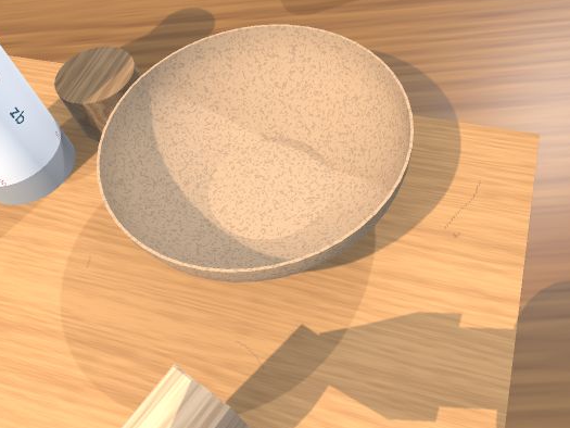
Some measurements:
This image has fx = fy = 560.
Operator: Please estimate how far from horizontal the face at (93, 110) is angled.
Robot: 90 degrees
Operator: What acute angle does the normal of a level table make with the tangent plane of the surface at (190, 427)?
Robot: 90 degrees
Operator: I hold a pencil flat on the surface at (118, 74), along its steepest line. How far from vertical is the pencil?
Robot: 90 degrees
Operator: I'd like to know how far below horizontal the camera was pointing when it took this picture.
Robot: 56 degrees
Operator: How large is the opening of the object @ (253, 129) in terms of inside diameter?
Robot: 12 cm
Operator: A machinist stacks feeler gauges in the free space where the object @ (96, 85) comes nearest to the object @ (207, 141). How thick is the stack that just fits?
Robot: 2 cm
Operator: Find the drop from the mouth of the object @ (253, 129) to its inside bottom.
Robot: 4 cm
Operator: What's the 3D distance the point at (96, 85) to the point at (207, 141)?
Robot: 6 cm
